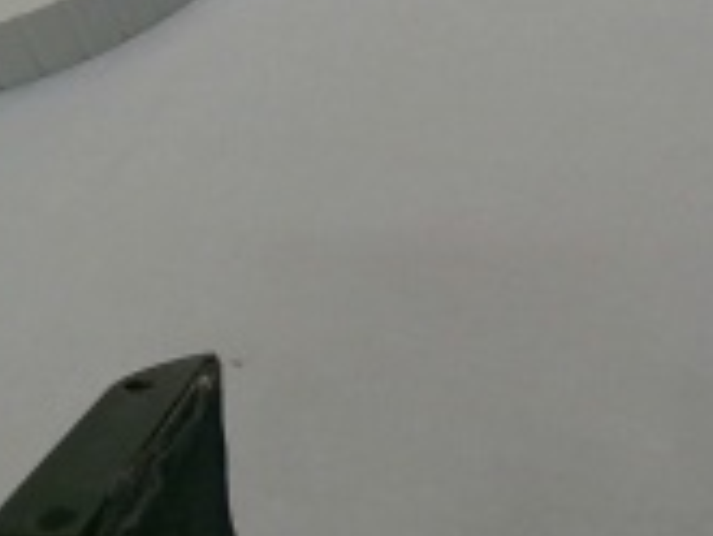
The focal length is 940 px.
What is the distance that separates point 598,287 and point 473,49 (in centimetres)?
7.2

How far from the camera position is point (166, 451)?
8.2 centimetres

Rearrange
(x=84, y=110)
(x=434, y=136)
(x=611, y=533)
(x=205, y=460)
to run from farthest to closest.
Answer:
(x=84, y=110), (x=434, y=136), (x=611, y=533), (x=205, y=460)

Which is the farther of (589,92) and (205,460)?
(589,92)

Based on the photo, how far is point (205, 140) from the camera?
0.669 ft

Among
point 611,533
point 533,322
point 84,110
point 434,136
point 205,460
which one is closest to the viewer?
point 205,460

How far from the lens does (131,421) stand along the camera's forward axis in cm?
8.4

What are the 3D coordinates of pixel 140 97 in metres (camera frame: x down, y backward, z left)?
(-0.037, -0.216, 0.047)

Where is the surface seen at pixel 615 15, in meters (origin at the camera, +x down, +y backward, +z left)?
(-0.056, -0.211, -0.058)

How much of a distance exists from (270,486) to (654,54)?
0.12 meters

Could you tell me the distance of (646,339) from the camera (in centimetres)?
15.5

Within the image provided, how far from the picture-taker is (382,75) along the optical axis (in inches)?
8.25

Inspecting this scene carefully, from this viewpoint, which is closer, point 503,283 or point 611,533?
point 611,533

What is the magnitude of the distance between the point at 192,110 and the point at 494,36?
0.224ft

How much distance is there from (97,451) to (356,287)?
0.314ft

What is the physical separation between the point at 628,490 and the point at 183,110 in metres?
0.13

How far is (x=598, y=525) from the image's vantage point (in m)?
0.14

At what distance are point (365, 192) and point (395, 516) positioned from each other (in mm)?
70

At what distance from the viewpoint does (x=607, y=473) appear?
0.14m

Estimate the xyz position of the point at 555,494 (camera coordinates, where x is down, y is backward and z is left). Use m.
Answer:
(0.035, -0.139, -0.030)

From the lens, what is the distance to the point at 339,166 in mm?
193

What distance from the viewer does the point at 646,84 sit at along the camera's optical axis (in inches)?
7.70
